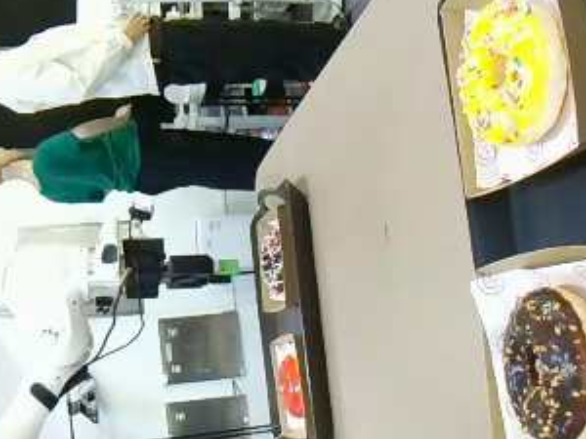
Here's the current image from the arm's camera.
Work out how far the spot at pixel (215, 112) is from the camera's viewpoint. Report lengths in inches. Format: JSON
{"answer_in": 137.0}
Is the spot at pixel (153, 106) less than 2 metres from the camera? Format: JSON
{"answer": false}
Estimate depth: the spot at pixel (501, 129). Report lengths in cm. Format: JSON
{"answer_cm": 42.3}
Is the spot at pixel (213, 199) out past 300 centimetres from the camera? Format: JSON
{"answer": true}
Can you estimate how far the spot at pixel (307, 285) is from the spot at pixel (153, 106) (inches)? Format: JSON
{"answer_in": 92.7}
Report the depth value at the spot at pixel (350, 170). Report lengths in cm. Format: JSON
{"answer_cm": 79.3}
